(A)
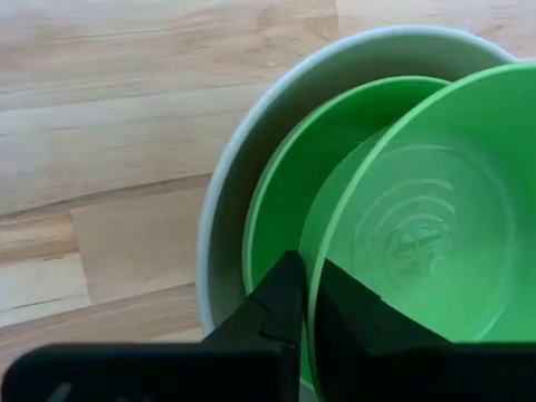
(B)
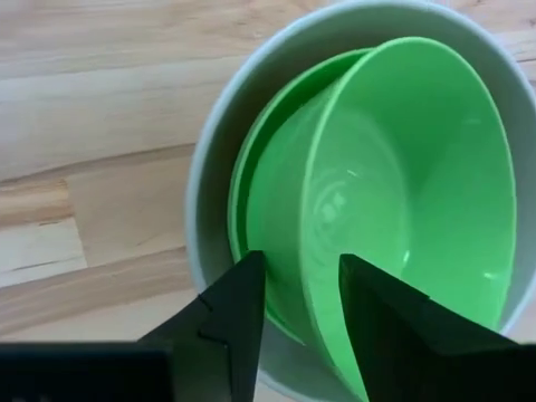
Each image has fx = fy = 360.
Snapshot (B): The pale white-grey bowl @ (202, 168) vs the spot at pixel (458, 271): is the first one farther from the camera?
no
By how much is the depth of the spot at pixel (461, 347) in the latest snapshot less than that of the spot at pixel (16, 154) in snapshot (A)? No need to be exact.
4 inches
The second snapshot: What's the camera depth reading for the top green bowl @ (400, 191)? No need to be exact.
6 inches
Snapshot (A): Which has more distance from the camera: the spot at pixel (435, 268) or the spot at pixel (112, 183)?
the spot at pixel (112, 183)
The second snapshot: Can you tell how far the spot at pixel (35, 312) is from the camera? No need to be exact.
7 inches
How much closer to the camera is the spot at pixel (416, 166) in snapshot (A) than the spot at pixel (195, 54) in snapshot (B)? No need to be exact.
2 inches
